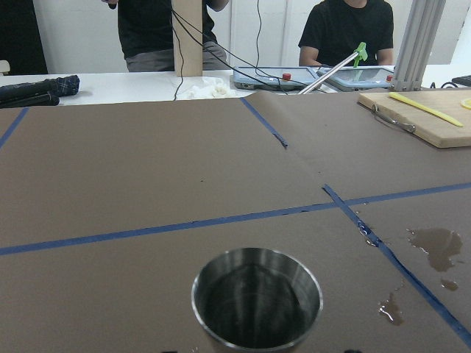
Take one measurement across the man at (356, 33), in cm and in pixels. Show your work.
Real size ~ 46.7 cm
Edge pixels: (303, 33), (392, 33)
Size in the image = 392 - 303 = 89 px
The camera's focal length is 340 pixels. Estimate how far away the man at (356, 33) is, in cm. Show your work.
Depth = focal length * real size / size in the image = 340 * 46.7 / 89 = 178.4 cm
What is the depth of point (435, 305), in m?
0.267
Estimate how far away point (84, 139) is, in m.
0.510
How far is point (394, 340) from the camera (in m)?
0.240
